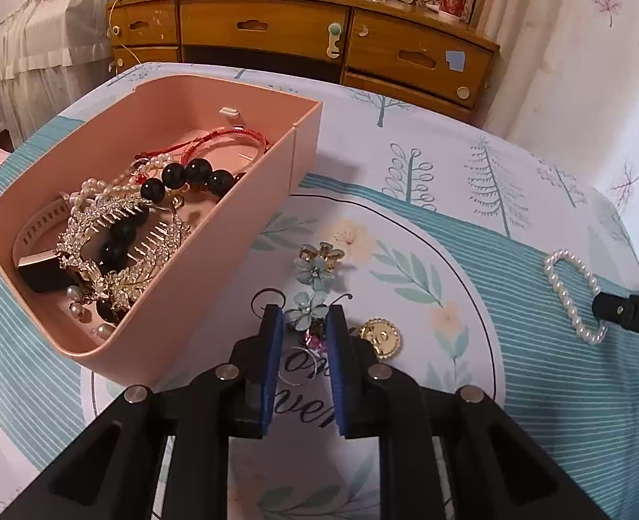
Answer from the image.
### between the gold button at (x=380, y=338) and the wooden dresser at (x=294, y=38) which is further from camera
Answer in JSON.
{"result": "wooden dresser"}

### between the blue flower earring at (x=306, y=308) and pixel (x=319, y=60) which is further from camera
Answer in JSON.
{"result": "pixel (x=319, y=60)"}

### between pixel (x=98, y=297) and pixel (x=57, y=185) which is further from camera
Answer in JSON.
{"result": "pixel (x=57, y=185)"}

